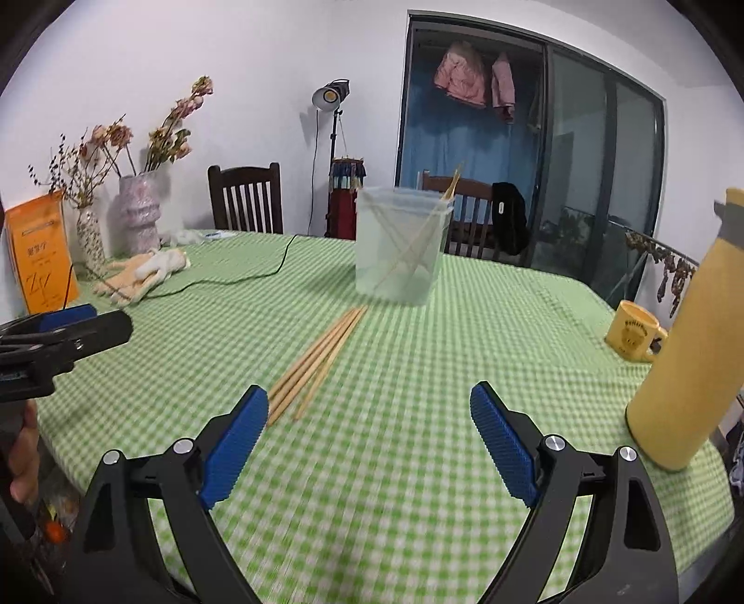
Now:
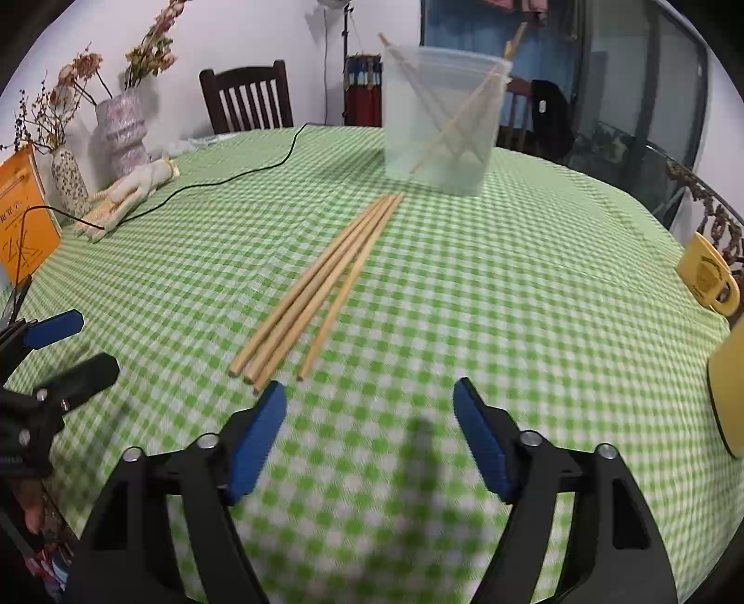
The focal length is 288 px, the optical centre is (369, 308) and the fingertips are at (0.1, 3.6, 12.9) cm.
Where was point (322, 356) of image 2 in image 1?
[301, 420]
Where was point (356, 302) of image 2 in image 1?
[326, 388]
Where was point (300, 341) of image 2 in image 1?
[288, 411]
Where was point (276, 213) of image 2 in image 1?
[274, 316]
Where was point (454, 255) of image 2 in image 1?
[397, 353]
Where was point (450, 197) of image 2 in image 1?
[402, 308]
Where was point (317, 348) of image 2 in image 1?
[299, 416]
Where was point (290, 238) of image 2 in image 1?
[285, 338]
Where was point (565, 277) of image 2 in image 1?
[490, 363]
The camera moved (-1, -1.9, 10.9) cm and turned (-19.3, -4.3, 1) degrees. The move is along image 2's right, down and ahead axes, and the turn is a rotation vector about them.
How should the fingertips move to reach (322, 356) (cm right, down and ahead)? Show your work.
Same point in image 1: (301, 420)
Lens distortion: too large to triangulate
Depth ≈ 16.3 cm
Right of the camera = (x − centre x) × depth / focal length = (322 − 369) × 16.3 / 288 = -2.7 cm
Down from the camera = (y − centre y) × depth / focal length = (356 − 308) × 16.3 / 288 = 2.7 cm
Offset = (right, down, depth) − fingertips = (-2.7, 2.7, 16.3) − (0.1, 3.6, 12.9) = (-2.8, -0.9, 3.4) cm
Would the fingertips close on that exact spot? no
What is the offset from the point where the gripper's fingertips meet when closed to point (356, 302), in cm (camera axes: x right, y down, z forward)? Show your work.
Same point in image 1: (326, 388)
Lens distortion: too large to triangulate
Depth ≈ 19.2 cm
Right of the camera = (x − centre x) × depth / focal length = (356 − 369) × 19.2 / 288 = -0.9 cm
Down from the camera = (y − centre y) × depth / focal length = (302 − 308) × 19.2 / 288 = -0.4 cm
Offset = (right, down, depth) − fingertips = (-0.9, -0.4, 19.2) − (0.1, 3.6, 12.9) = (-1.0, -4.0, 6.3) cm
Would the fingertips close on that exact spot? no
